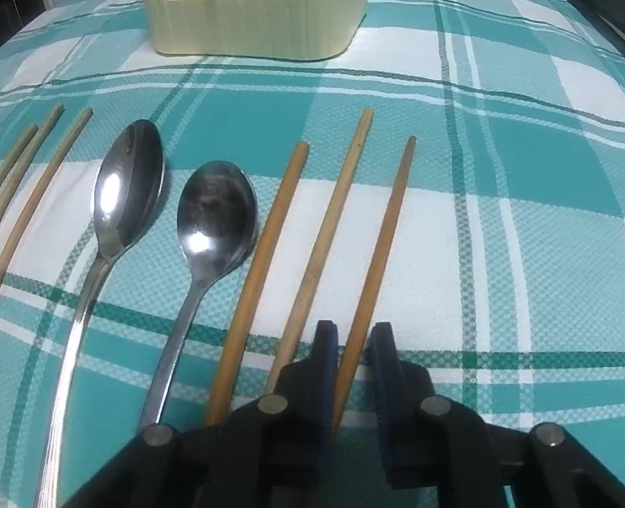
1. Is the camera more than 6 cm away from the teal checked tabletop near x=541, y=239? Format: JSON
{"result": true}
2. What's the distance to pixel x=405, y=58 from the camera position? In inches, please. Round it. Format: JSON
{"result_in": 9}
